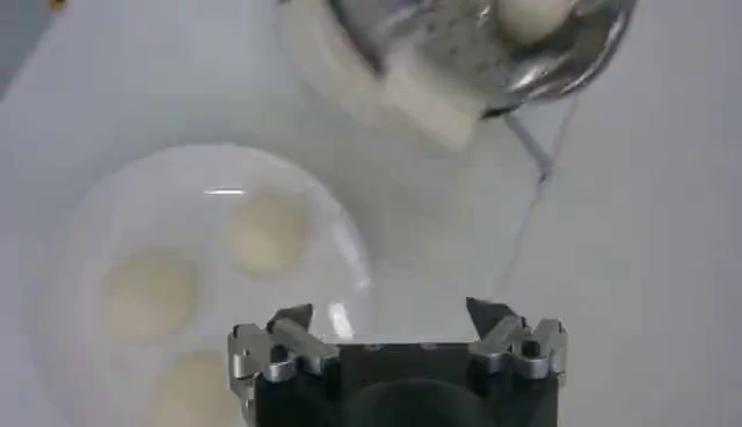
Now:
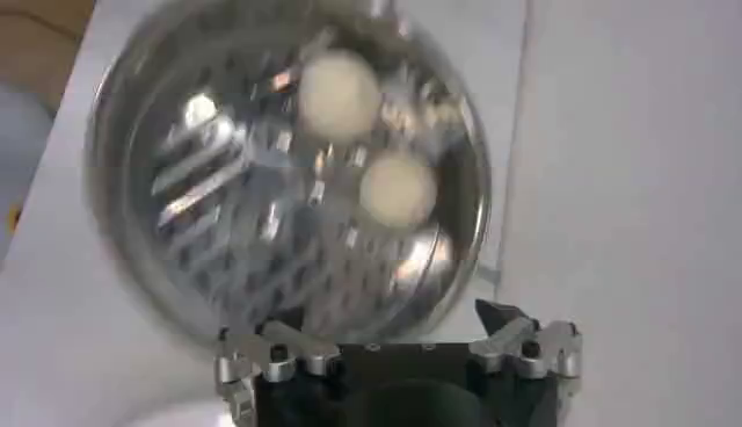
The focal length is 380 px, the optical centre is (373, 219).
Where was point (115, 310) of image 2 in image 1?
[210, 24]
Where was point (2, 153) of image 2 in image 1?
out of view
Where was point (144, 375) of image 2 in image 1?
[217, 99]
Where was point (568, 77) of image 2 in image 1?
[660, 18]
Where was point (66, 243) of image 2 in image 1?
out of view
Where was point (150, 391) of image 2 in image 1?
[218, 117]
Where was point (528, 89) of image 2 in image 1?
hidden
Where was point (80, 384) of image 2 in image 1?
[158, 77]
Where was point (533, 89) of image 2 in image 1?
hidden
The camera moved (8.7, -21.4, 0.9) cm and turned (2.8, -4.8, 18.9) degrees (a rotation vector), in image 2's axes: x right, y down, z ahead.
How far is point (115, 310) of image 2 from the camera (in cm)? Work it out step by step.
Match in image 1: (210, 24)
Lens distortion: small
Without the rotation = (210, 24) rotated by (-2.8, 4.8, -18.9) degrees = (201, 107)
Shift in y = 107 - 310 = -203 px
Pixels from centre = 107 - 219 = -112 px
Depth = (focal length · move down - pixels from centre · move ahead) / shift = (380 · (-21.4) - (-112) · 0.9) / (-203) = (-8132 - (-100.8)) / (-203) = -8031.2 / (-203) = 39.6 cm
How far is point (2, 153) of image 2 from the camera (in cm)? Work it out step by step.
Match in image 1: out of view, so can't triangulate
Estimated depth ≈ 75.1 cm
